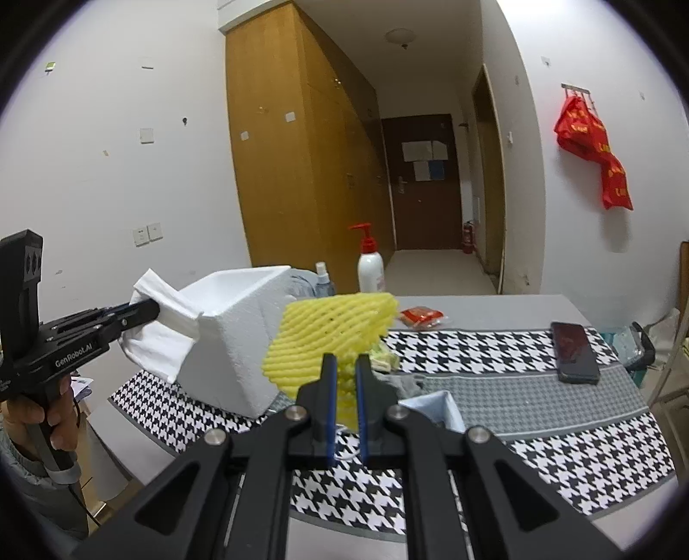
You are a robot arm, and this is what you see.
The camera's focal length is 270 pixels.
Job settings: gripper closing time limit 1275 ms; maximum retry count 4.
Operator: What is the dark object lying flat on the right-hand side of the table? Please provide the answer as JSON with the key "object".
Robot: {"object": "smartphone"}
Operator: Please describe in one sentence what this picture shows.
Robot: The picture shows grippers handling soft items above a table with a houndstooth-patterned cloth, with a white foam box, bottles and other small articles on it, in a room with a tall wooden cabinet and a hallway leading to a dark door.
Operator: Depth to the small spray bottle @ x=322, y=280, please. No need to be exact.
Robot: about 530 mm
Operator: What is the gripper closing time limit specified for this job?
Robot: 1275 ms
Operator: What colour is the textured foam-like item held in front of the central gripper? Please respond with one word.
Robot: Yellow
